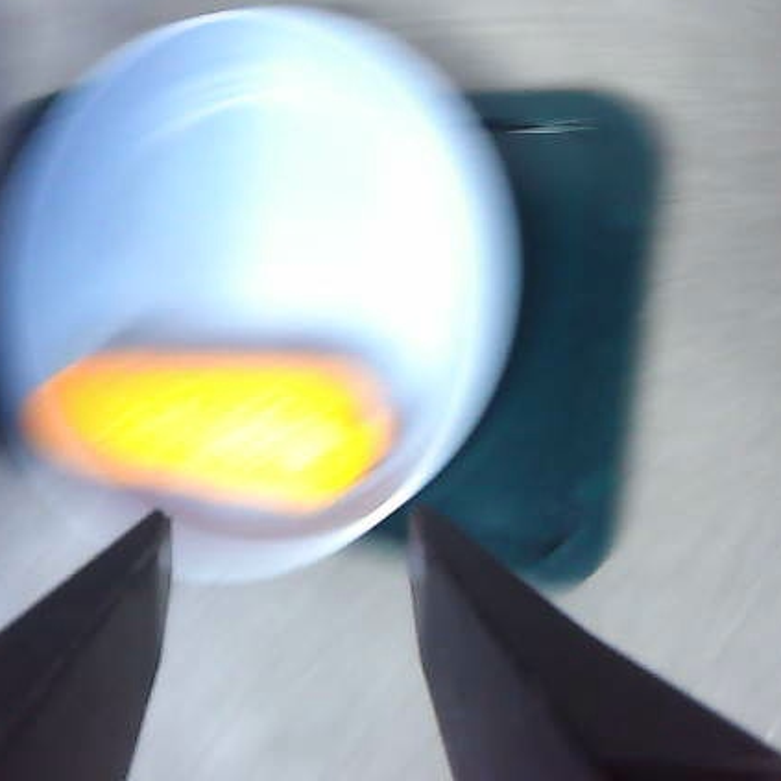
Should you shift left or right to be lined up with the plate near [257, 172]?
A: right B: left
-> B
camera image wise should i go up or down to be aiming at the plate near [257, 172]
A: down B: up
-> B
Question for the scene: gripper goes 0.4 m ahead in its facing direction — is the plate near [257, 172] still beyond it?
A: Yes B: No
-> B
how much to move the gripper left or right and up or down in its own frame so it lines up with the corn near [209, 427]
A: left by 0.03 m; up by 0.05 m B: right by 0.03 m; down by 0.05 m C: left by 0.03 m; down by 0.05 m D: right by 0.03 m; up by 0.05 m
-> C
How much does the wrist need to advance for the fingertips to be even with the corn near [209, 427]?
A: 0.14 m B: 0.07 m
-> A
